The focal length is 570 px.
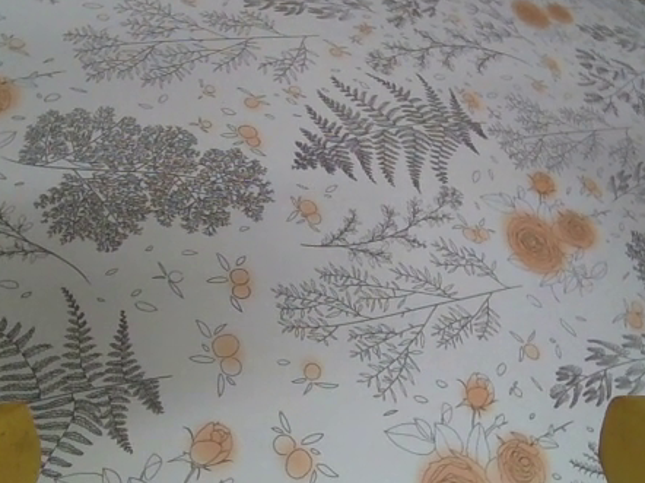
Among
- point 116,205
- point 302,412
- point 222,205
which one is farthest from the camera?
point 222,205

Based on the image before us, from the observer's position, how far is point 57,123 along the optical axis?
29.6cm

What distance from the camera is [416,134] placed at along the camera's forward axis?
1.263 ft

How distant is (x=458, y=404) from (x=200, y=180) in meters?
0.18

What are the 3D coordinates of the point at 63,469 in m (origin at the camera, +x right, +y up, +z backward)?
(-0.101, -0.088, -0.220)

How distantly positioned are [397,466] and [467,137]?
0.764 ft

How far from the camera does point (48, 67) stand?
0.31m

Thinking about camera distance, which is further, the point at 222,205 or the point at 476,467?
the point at 222,205

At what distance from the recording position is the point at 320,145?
35.1 cm

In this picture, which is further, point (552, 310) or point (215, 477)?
point (552, 310)

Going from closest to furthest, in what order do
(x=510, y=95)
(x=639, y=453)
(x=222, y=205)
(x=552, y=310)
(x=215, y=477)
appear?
(x=639, y=453) → (x=215, y=477) → (x=222, y=205) → (x=552, y=310) → (x=510, y=95)

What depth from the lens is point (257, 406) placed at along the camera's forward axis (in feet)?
0.85

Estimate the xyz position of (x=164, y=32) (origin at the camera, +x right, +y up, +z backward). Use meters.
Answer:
(-0.101, 0.134, -0.355)

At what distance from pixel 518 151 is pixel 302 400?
9.95 inches

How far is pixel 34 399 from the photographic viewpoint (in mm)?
229

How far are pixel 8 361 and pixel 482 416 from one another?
0.733ft

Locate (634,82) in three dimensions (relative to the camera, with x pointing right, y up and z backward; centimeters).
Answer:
(28.7, 14.6, -52.1)

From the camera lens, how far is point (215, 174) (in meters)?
0.31

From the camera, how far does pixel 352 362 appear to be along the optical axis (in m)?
0.28

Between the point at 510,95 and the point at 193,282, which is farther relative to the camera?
the point at 510,95

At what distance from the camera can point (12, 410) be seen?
8.8 cm

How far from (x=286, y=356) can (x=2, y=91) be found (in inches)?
8.11

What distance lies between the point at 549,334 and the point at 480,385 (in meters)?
0.06
